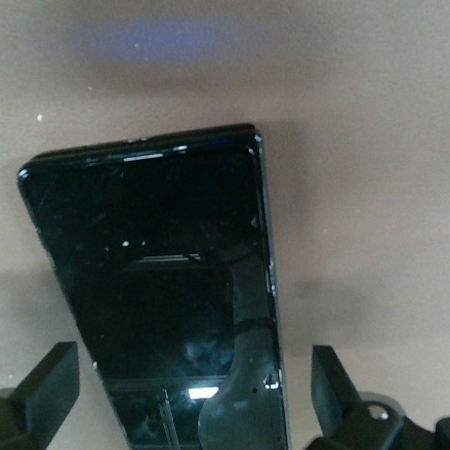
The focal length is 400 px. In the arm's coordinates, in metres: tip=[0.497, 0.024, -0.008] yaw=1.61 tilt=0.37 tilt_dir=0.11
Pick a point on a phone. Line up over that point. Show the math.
Phone: pixel (153, 226)
Where the gripper would land: (198, 354)
Offset right in the image ~ -0.010 m
Offset up in the image ~ 0.068 m
Image right, in the arm's axes = (cos(yaw), sin(yaw)) = (cos(1.61), sin(1.61)) = (-0.039, 0.999)
Image up, in the arm's axes = (-sin(yaw), cos(yaw)) = (-0.999, -0.039)
Move = offset right * image right + offset up * image up = -0.010 * (-0.039, 0.999) + 0.068 * (-0.999, -0.039) = (-0.068, -0.013) m
Goal = tip + move = (0.497, 0.024) + (-0.068, -0.013) = (0.429, 0.011) m
Length of the move = sqrt((-0.068)**2 + (-0.013)**2) = 0.069 m
Lined up before the move (within 0.02 m)? 0.069 >= 0.02, so no
